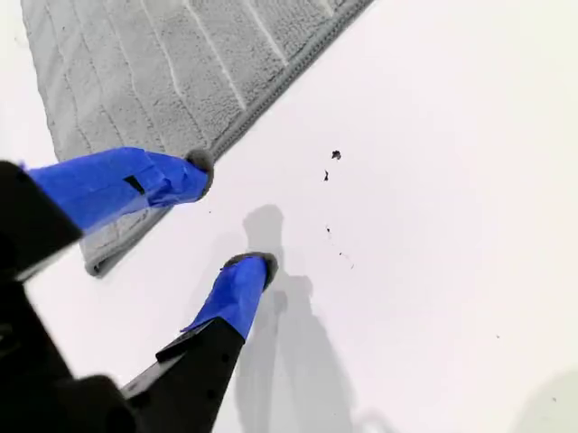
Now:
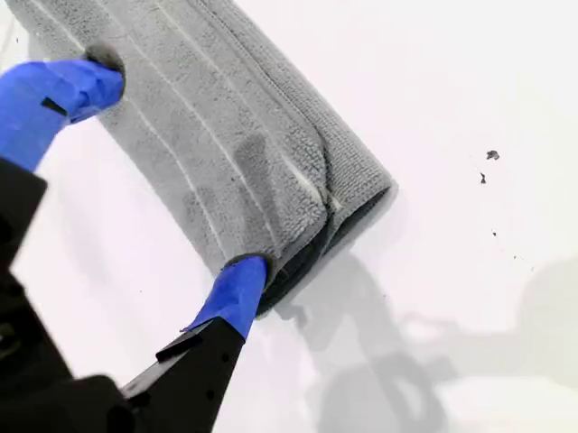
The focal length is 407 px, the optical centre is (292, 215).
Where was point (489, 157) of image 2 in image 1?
[333, 156]
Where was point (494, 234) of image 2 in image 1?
[328, 230]
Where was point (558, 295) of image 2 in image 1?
[370, 296]
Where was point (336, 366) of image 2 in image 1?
hidden
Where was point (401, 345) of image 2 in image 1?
hidden
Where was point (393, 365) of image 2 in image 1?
hidden
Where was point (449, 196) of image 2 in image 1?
[298, 191]
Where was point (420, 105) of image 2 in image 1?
[290, 107]
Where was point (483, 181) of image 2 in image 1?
[326, 179]
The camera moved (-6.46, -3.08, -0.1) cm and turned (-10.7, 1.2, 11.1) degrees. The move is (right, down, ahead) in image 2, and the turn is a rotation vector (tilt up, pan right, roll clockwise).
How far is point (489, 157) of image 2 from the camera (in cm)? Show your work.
In image 1: (333, 156)
Lens distortion: small
Corrected for the turn = (333, 156) rotated by (10.7, -1.2, -11.1) degrees = (306, 69)
Parallax in x = 306 - 489 = -183 px
Pixels from centre = 306 - 292 = 14 px
Depth = (focal length * move right - pixels from centre * move ahead) / parallax = (407 * (-6.46) - 14 * (-0.1)) / (-183) = (-2629.22 - (-1.4)) / (-183) = -2627.82 / (-183) = 14.4 cm
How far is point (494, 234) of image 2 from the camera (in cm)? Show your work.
In image 1: (328, 230)
Lens distortion: small
Corrected for the turn = (328, 230) rotated by (10.7, -1.2, -11.1) degrees = (315, 148)
Parallax in x = 315 - 494 = -179 px
Pixels from centre = 315 - 292 = 23 px
Depth = (focal length * move right - pixels from centre * move ahead) / parallax = (407 * (-6.46) - 23 * (-0.1)) / (-179) = (-2629.22 - (-2.3)) / (-179) = -2626.92 / (-179) = 14.7 cm
